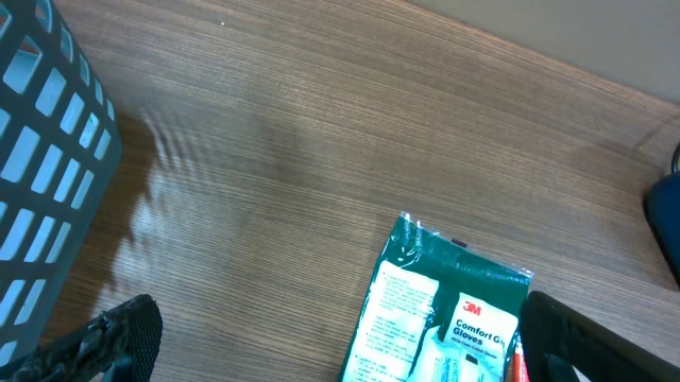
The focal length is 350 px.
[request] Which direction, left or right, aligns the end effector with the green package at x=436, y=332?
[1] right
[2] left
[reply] 1
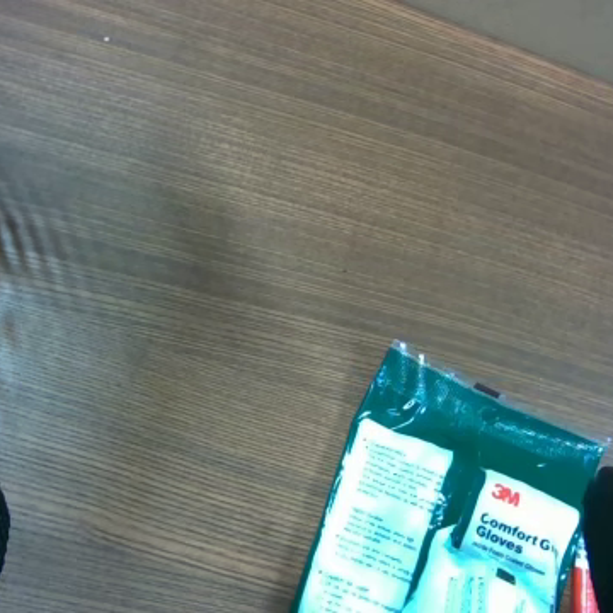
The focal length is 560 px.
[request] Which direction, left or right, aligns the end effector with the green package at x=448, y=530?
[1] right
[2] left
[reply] 1
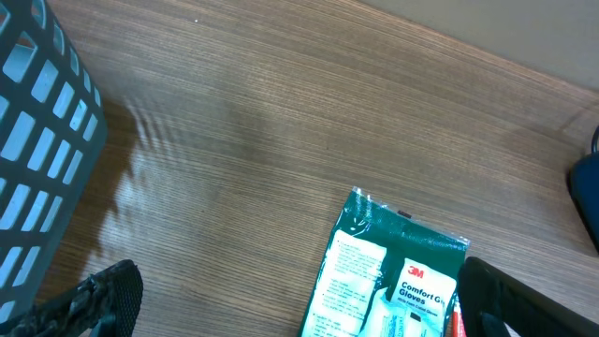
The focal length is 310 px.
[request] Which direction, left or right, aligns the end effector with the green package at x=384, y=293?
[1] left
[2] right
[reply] 2
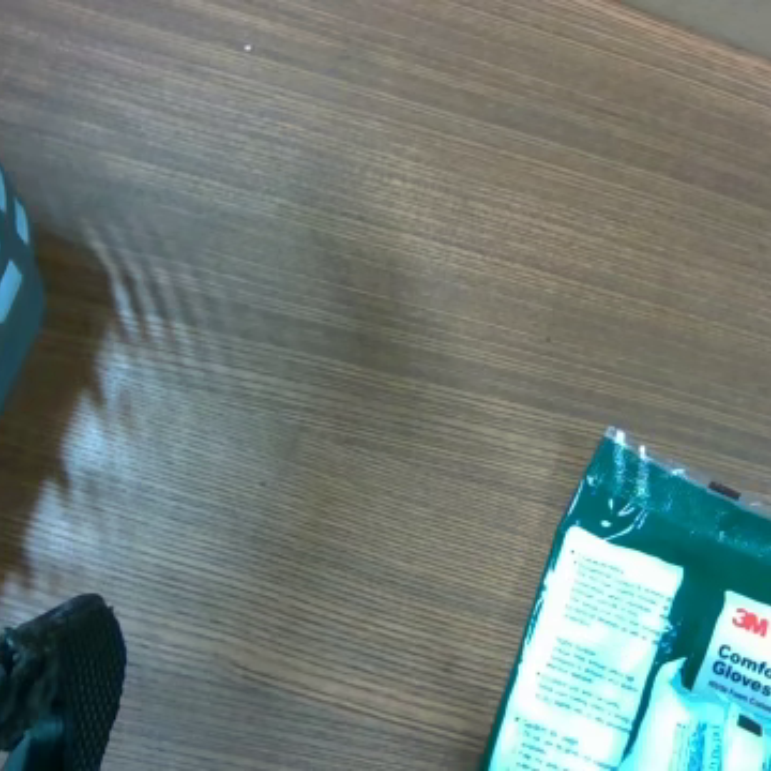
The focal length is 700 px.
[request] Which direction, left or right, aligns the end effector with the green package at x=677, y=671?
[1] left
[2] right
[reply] 2
